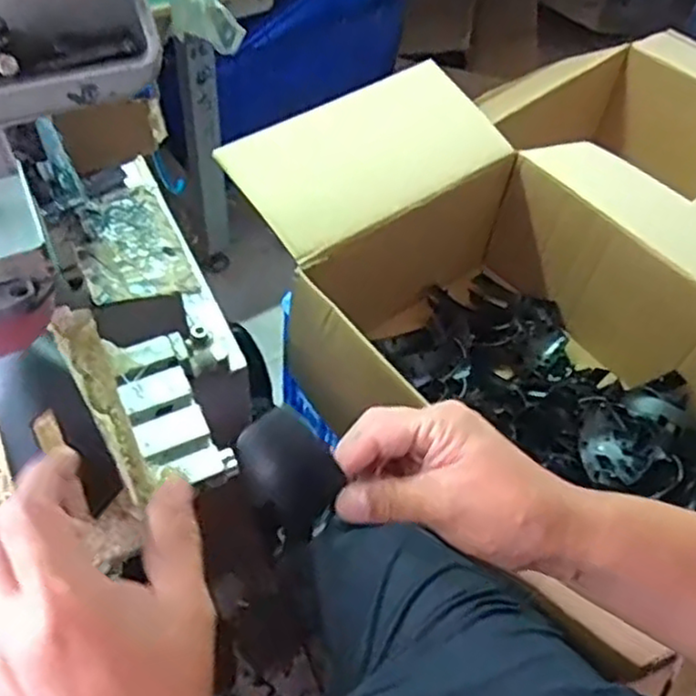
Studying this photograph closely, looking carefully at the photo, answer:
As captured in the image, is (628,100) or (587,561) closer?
(587,561)

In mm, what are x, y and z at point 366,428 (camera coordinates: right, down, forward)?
(11, 46, 399)

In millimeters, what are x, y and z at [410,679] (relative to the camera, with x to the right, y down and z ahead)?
(49, 260, 550)

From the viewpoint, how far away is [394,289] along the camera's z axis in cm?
106.2

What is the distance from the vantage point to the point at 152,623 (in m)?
0.294

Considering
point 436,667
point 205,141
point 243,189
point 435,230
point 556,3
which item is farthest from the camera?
point 556,3

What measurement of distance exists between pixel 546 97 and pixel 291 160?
106.4cm

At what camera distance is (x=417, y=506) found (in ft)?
1.243

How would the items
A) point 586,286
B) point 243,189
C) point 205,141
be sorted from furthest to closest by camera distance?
point 205,141
point 586,286
point 243,189

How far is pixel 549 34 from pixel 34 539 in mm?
2128

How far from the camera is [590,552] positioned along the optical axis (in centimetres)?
37.3

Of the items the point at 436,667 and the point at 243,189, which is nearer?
the point at 436,667

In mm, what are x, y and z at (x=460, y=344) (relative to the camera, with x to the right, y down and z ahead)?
(147, -4, 917)

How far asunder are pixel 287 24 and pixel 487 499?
4.871ft

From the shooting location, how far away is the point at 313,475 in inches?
15.03

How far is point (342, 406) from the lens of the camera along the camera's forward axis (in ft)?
2.484

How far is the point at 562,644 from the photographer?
0.591 m

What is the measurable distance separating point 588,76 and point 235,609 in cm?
133.7

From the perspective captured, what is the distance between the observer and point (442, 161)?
86.9 cm

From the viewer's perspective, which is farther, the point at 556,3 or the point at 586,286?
the point at 556,3

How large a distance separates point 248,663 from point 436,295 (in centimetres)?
58.8

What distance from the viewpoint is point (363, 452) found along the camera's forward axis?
39.2 centimetres

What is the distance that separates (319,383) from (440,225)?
0.340 metres
